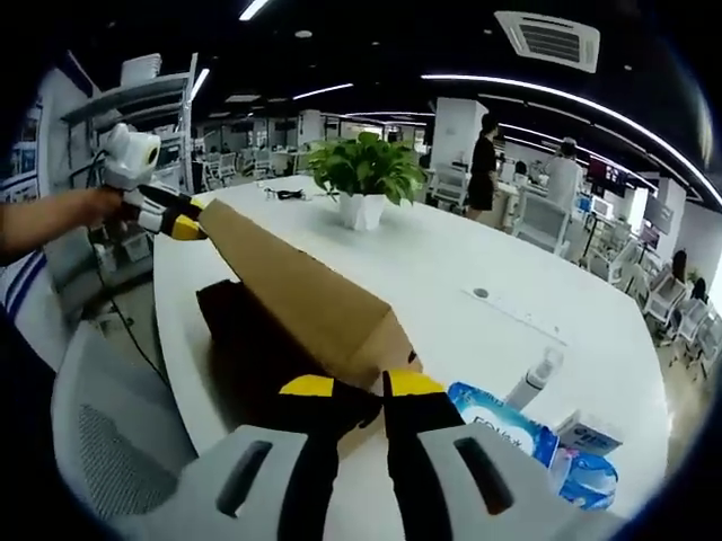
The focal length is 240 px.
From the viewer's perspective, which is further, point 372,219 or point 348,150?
point 372,219

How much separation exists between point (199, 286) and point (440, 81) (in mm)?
5618

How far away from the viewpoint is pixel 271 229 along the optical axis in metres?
0.755

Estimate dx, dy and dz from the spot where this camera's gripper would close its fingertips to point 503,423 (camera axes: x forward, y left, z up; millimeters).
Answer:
(72, -157, -132)

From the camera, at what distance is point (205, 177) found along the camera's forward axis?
4.401 meters

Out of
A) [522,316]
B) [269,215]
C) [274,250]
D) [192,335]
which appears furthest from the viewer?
[269,215]

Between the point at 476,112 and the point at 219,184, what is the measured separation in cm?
616.2

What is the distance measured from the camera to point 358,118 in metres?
5.895

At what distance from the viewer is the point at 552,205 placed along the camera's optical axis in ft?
4.577

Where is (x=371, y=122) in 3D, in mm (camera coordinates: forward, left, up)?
(5862, -261, 4084)

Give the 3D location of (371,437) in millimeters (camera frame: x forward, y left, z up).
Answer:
(227, -11, -202)

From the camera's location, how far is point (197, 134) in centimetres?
456.3

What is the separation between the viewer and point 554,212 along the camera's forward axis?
140.0 cm

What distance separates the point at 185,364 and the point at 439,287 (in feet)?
1.715

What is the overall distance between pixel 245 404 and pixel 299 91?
6799mm

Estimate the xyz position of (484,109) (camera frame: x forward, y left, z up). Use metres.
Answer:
(4.397, -3.035, 3.897)

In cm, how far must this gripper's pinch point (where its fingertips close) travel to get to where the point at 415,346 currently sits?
25.8

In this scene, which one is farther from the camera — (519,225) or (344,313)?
(519,225)

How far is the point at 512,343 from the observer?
0.366 meters

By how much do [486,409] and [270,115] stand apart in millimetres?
7505

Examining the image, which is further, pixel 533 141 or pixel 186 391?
pixel 533 141

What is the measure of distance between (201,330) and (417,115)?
264.69 inches

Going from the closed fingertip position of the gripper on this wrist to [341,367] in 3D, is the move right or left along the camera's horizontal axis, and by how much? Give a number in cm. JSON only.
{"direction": "left", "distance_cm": 2.0}

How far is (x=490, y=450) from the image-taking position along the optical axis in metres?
0.043

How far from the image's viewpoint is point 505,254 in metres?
0.715

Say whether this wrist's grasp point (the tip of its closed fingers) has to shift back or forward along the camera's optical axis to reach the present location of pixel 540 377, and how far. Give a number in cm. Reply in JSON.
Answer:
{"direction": "forward", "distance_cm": 6.4}

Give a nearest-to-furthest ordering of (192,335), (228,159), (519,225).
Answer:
(192,335) → (519,225) → (228,159)
